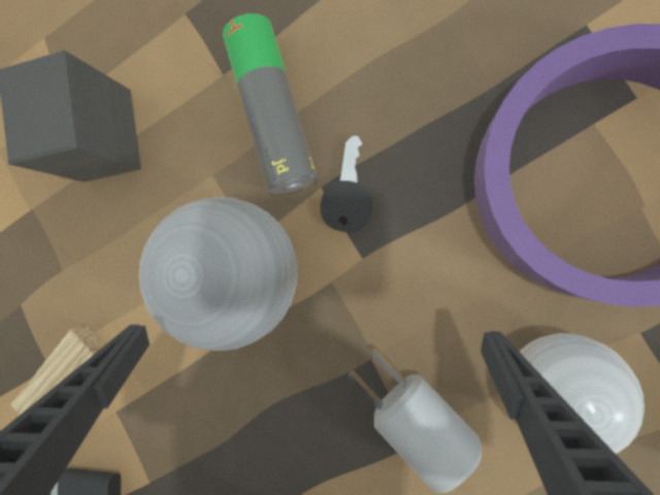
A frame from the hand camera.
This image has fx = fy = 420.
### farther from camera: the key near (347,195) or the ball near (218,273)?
The key

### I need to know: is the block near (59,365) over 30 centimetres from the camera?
Nope

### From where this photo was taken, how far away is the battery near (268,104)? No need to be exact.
About 16 centimetres

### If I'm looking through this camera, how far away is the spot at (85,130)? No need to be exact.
About 16 centimetres

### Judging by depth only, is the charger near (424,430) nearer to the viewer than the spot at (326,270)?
Yep

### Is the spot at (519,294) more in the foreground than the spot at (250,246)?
Nope

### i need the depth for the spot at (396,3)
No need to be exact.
About 18 centimetres

